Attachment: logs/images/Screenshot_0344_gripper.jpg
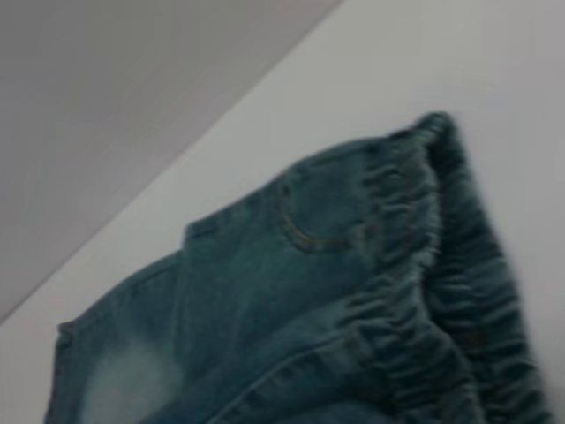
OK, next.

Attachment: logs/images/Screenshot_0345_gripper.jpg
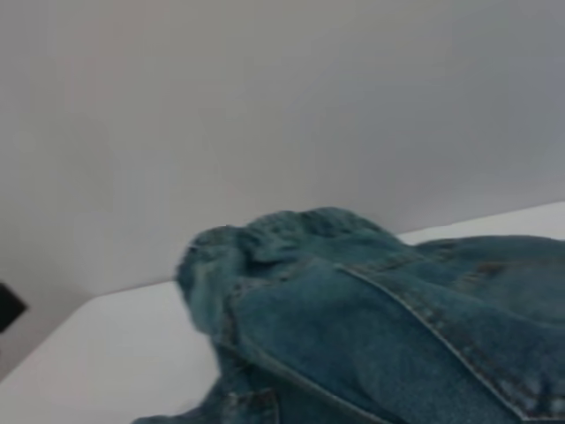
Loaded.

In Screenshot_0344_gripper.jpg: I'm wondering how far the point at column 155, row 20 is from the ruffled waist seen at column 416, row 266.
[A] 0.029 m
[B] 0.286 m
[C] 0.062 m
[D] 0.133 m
[B]
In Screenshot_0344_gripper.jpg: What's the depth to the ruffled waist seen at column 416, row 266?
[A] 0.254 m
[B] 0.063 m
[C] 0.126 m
[A]
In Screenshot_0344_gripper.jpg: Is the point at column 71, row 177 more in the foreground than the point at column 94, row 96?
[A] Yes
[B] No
[B]
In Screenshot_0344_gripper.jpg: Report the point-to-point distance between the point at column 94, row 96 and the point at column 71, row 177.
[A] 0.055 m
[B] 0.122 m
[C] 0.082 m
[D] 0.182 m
[B]
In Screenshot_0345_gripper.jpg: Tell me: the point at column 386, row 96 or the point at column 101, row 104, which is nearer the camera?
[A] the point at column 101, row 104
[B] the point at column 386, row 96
[B]
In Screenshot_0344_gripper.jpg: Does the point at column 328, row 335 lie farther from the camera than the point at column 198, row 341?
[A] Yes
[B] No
[B]
